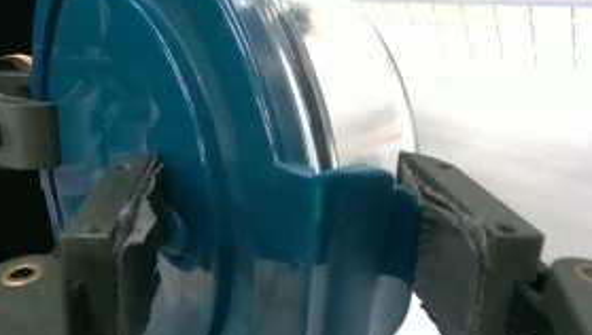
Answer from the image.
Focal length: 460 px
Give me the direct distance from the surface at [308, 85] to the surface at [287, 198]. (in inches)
0.8 in
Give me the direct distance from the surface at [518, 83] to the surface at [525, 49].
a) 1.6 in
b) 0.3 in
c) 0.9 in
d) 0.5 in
a) 1.6 in
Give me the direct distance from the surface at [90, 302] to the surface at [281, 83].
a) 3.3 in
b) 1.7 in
b) 1.7 in
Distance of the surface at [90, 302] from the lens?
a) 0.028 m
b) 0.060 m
b) 0.060 m
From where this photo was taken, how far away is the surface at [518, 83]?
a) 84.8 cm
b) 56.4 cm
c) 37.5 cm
c) 37.5 cm
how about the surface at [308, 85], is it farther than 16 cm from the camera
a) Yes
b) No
b) No
